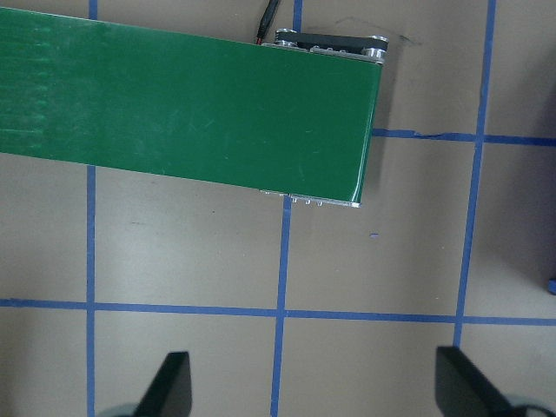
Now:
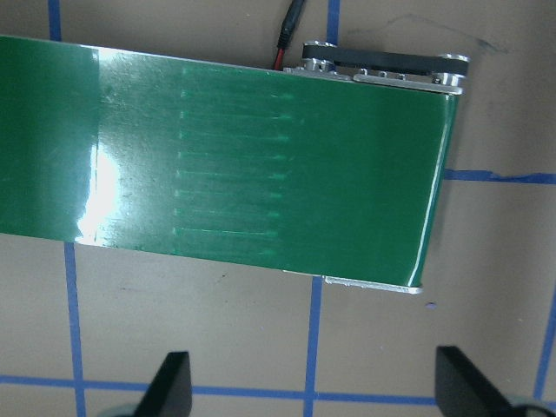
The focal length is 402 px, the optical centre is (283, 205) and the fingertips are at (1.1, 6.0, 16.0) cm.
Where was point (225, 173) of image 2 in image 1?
[210, 114]
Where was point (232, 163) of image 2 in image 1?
[215, 108]
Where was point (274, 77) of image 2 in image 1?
[247, 47]
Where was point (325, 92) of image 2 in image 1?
[287, 59]
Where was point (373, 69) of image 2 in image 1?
[323, 47]
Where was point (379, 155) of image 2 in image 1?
[325, 105]
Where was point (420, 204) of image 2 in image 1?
[357, 141]
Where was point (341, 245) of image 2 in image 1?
[301, 169]
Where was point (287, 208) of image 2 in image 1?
[258, 142]
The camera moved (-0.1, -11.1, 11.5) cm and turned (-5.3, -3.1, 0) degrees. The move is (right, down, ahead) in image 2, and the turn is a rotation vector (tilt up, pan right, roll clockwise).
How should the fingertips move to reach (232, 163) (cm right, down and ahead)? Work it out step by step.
Match in image 1: (215, 108)
Lens distortion: small
Corrected for the turn = (215, 108) rotated by (5.3, 3.1, 0) degrees = (236, 69)
Disparity in y = 69 - 163 = -94 px
Pixels from centre = 69 - 205 = -136 px
Depth = (focal length * move down - pixels from centre * move ahead) / disparity = (402 * (-11.1) - (-136) * 11.5) / (-94) = (-4462.2 - (-1564)) / (-94) = -2898.2 / (-94) = 30.8 cm
Right of the camera = (x - centre x) * depth / focal length = (232 - 283) * 30.8 / 402 = -3.9 cm
Down from the camera = (y - centre y) * depth / focal length = (163 - 205) * 30.8 / 402 = -3.2 cm
From the fingertips = (right, down, depth) - fingertips = (-3.9, -3.2, 30.8) - (1.1, 6.0, 16.0) = (-5.0, -9.2, 14.8) cm
Is that point where the fingertips would close? no
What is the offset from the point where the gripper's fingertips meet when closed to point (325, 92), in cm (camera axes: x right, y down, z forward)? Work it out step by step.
Match in image 1: (287, 59)
Lens distortion: small
Corrected for the turn = (287, 59) rotated by (5.3, 3.1, 0) degrees = (309, 15)
Disparity in y = 15 - 92 = -77 px
Pixels from centre = 15 - 205 = -190 px
Depth = (focal length * move down - pixels from centre * move ahead) / disparity = (402 * (-11.1) - (-190) * 11.5) / (-77) = (-4462.2 - (-2185)) / (-77) = -2277.2 / (-77) = 29.6 cm
Right of the camera = (x - centre x) * depth / focal length = (325 - 283) * 29.6 / 402 = 3.1 cm
Down from the camera = (y - centre y) * depth / focal length = (92 - 205) * 29.6 / 402 = -8.3 cm
From the fingertips = (right, down, depth) - fingertips = (3.1, -8.3, 29.6) - (1.1, 6.0, 16.0) = (2.0, -14.3, 13.6) cm
Is that point where the fingertips would close? no
